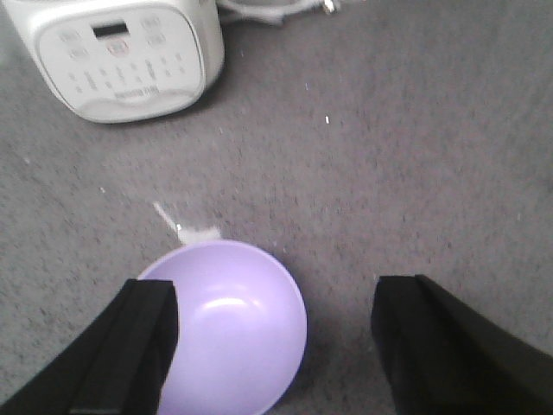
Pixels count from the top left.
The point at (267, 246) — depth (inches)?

15.6 in

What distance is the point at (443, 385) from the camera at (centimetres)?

7.6 cm

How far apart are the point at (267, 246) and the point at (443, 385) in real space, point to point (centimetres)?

32.3 cm

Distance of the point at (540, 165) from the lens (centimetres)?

43.6 cm

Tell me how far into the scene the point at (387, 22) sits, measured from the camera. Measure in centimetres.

59.5 cm

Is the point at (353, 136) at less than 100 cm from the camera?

yes

